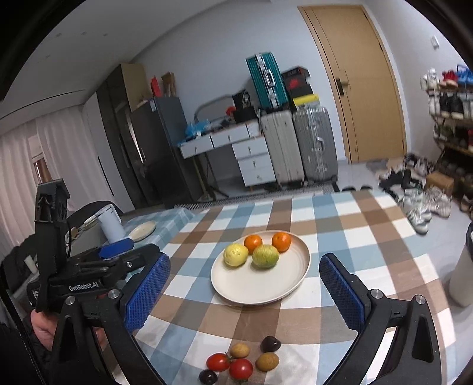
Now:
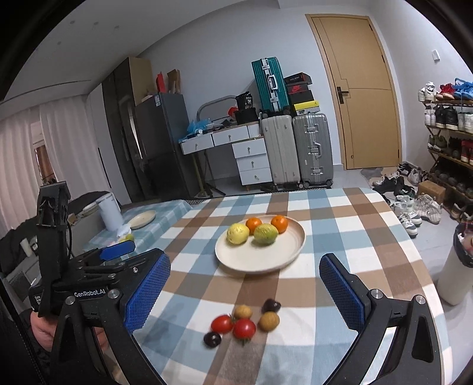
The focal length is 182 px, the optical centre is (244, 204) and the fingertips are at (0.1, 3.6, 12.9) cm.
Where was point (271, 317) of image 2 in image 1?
[269, 359]
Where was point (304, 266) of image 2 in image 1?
[309, 294]
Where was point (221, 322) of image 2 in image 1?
[216, 361]
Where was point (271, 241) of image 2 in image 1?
[271, 265]
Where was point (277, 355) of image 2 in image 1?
out of view
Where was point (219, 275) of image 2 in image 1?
[216, 304]
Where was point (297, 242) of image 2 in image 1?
[301, 263]
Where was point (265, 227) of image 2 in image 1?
[263, 251]
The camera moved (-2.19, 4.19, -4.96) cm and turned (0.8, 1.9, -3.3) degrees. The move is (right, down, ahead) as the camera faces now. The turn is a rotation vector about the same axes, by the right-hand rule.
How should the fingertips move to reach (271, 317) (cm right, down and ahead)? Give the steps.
In image 1: (269, 359)
Lens distortion: too large to triangulate
Depth by eye ≈ 21.0 cm
Right of the camera ≈ 3.6 cm
Down from the camera ≈ 15.1 cm
From the fingertips = (right, down, depth) − fingertips = (3.6, 15.1, 21.0) − (0.1, 3.6, 12.9) = (3.5, 11.5, 8.1) cm
Is that point where the fingertips would close? no
